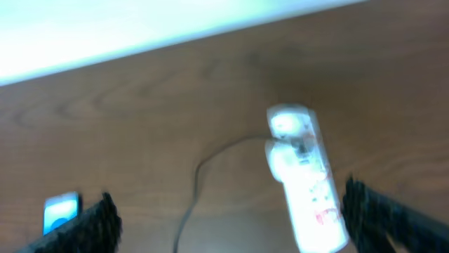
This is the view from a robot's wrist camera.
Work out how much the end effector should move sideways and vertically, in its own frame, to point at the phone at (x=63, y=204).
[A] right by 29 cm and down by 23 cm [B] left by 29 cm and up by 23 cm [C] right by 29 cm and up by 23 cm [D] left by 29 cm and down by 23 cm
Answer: [D]
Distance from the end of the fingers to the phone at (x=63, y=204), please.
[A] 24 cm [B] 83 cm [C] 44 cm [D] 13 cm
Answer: [C]
